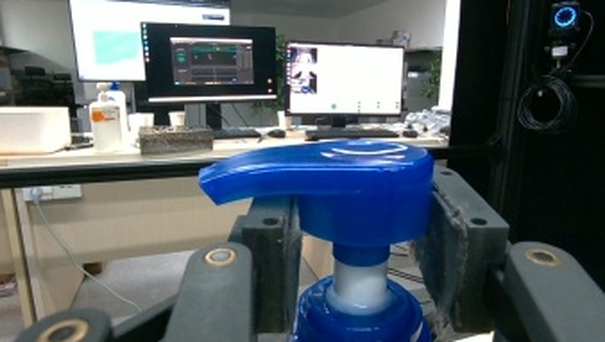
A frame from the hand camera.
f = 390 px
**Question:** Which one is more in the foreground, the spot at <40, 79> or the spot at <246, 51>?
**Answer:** The spot at <246, 51>.

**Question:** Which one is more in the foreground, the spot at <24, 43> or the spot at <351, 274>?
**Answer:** The spot at <351, 274>.

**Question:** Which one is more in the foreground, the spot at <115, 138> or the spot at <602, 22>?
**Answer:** The spot at <602, 22>.

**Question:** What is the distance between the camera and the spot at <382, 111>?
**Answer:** About 6.3 feet.

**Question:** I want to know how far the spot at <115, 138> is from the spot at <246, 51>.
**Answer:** About 2.4 feet.

